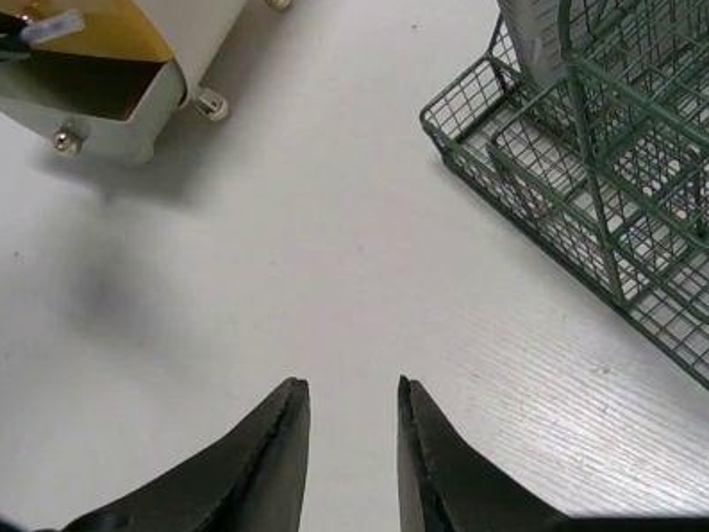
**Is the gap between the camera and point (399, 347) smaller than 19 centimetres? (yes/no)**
No

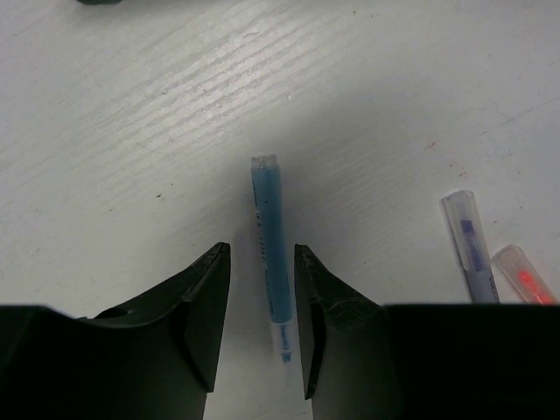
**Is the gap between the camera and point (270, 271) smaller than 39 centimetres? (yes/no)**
Yes

